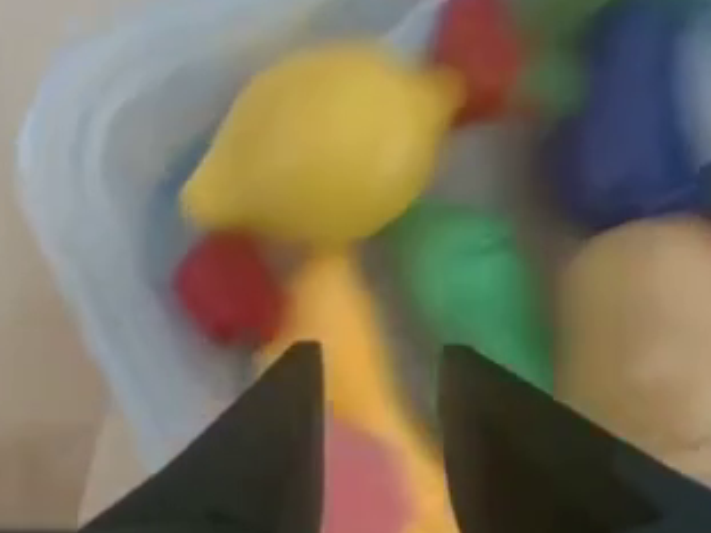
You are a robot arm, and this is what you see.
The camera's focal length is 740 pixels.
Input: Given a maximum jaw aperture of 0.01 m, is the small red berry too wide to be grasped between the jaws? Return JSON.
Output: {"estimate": true}
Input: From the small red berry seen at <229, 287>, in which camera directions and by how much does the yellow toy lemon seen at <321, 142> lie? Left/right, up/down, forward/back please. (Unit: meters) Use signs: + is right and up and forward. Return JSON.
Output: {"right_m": 0.020, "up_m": 0.031, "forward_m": -0.012}
